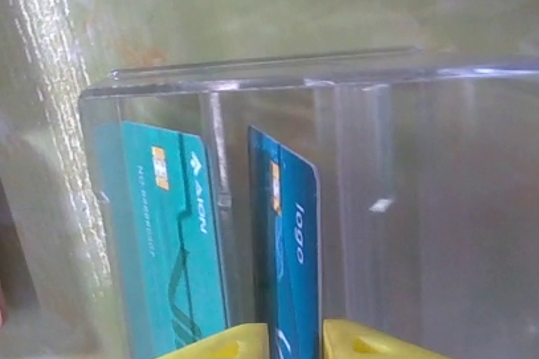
In a photo editor, should I drag the blue credit card near (284,179) left or right to bring it horizontally closer to the teal credit card near (156,182)?
A. right B. left
=> B
Were this image turned on its side clockwise, would the blue credit card near (284,179) be shown below or above the teal credit card near (156,182)?
A. below B. above
=> A
